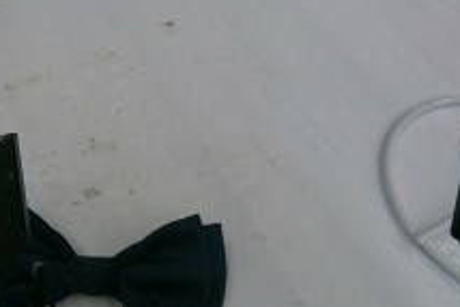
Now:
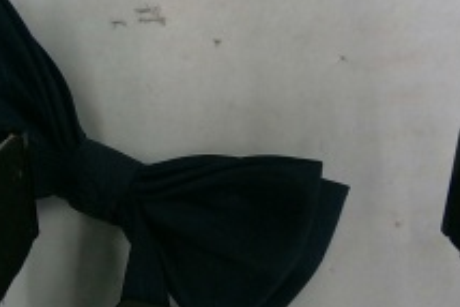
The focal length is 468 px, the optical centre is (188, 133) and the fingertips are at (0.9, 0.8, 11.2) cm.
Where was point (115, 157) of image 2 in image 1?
[98, 262]
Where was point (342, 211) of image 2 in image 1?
[224, 237]
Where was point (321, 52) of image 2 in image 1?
[186, 175]
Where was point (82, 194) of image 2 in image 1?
[87, 287]
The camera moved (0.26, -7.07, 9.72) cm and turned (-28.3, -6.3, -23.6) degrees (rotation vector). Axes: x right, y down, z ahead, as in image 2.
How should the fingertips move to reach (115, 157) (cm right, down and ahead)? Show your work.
Match in image 1: (98, 262)
Lens distortion: small
Without the rotation = (98, 262) rotated by (28.3, 6.3, 23.6) degrees = (154, -4)
Shift in y = -4 - 157 = -161 px
Pixels from centre = -4 - 133 = -137 px
Depth = (focal length * move down - pixels from centre * move ahead) / shift = (468 * (-7.07) - (-137) * 9.72) / (-161) = (-3308.76 - (-1331.64)) / (-161) = -1977.12 / (-161) = 12.3 cm
Right of the camera = (x - centre x) * depth / focal length = (115 - 188) * 12.3 / 468 = -1.9 cm
Down from the camera = (y - centre y) * depth / focal length = (157 - 133) * 12.3 / 468 = 0.6 cm
Offset = (right, down, depth) - fingertips = (-1.9, 0.6, 12.3) - (0.9, 0.8, 11.2) = (-2.8, -0.2, 1.1) cm
Between the fingers? maybe
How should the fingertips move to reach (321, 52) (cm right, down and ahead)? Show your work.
Match in image 1: (186, 175)
Lens distortion: small
Without the rotation = (186, 175) rotated by (28.3, 6.3, 23.6) degrees = (272, -54)
Shift in y = -54 - 52 = -106 px
Pixels from centre = -54 - 133 = -187 px
Depth = (focal length * move down - pixels from centre * move ahead) / shift = (468 * (-7.07) - (-187) * 9.72) / (-106) = (-3308.76 - (-1817.64)) / (-106) = -1491.12 / (-106) = 14.1 cm
Right of the camera = (x - centre x) * depth / focal length = (321 - 188) * 14.1 / 468 = 4.0 cm
Down from the camera = (y - centre y) * depth / focal length = (52 - 133) * 14.1 / 468 = -2.4 cm
Offset = (right, down, depth) - fingertips = (4.0, -2.4, 14.1) - (0.9, 0.8, 11.2) = (3.1, -3.2, 2.9) cm
Between the fingers? no
